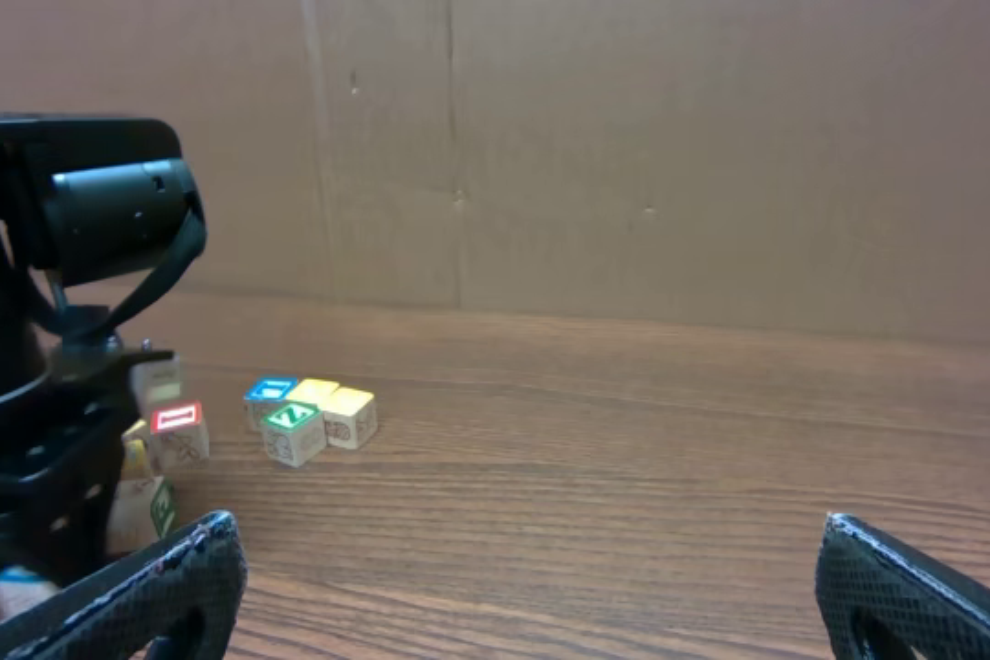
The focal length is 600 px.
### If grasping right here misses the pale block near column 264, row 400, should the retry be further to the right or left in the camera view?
Left.

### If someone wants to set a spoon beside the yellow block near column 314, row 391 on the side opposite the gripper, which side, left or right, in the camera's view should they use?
Left.

